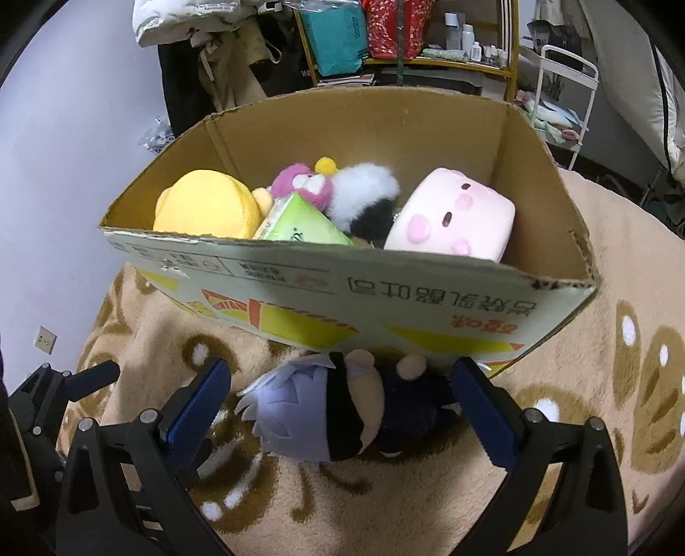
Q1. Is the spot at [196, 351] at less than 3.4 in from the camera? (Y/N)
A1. N

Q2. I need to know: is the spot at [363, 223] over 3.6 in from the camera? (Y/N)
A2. Y

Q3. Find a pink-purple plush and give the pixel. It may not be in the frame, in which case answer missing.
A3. [304, 183]

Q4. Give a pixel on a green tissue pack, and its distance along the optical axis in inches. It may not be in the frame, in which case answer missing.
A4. [299, 222], 5 in

